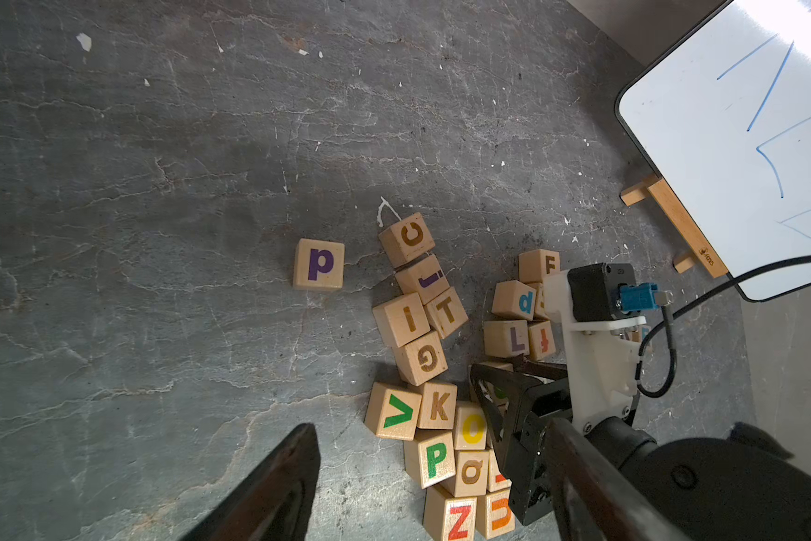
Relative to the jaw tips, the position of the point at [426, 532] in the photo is lower.
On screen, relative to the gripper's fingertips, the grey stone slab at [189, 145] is higher.
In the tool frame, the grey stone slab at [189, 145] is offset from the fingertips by 16.1 cm to the left, 6.1 cm up and 15.7 cm forward.
